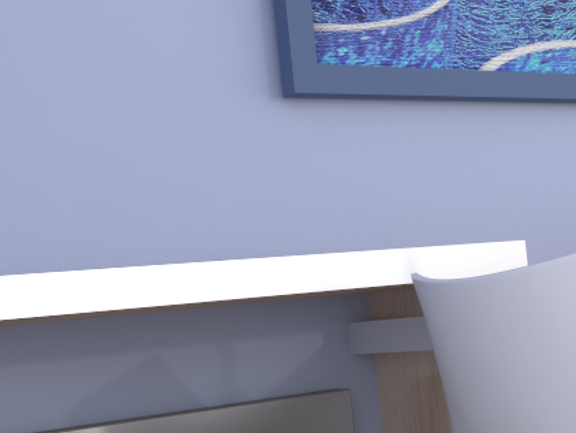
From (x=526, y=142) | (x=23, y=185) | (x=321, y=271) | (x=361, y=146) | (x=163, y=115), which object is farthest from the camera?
(x=526, y=142)

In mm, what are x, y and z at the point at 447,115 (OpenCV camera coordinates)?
(363, -231, 2754)

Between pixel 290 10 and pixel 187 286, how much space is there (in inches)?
32.4

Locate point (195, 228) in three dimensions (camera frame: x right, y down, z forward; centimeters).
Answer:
(-18, 3, 241)

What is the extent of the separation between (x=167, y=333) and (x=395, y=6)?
2.85 feet

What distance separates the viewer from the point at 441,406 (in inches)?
93.6

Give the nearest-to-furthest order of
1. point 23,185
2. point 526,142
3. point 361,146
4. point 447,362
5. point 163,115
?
point 447,362, point 23,185, point 163,115, point 361,146, point 526,142

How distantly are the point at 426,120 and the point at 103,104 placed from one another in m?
0.76

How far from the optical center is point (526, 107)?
288 cm

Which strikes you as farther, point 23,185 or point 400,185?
point 400,185

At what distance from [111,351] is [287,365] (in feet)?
1.23

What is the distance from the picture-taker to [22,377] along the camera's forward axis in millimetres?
2211

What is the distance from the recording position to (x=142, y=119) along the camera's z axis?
2.39m

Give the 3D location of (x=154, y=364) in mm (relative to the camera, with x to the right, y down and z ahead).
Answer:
(-252, 282, 2335)

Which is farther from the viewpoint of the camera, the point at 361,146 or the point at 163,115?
the point at 361,146

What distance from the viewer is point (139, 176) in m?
2.37

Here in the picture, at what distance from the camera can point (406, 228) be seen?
2.66m

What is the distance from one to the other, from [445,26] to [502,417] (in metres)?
1.21

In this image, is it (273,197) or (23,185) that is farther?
(273,197)

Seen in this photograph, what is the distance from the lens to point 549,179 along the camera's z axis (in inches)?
114

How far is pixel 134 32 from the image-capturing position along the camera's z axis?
240 centimetres

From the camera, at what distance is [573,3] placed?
2.90 metres

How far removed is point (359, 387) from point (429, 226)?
0.40 m
